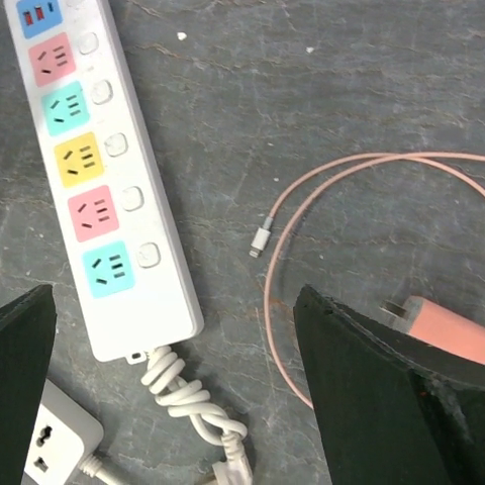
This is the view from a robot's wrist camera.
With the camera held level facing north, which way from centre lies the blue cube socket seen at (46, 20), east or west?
West
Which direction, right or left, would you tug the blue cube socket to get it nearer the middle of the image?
Right
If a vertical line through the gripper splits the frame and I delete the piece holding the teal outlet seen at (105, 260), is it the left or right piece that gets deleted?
Left
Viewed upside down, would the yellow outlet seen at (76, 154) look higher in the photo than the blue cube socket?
Yes
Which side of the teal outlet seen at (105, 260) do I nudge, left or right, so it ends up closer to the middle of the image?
Left
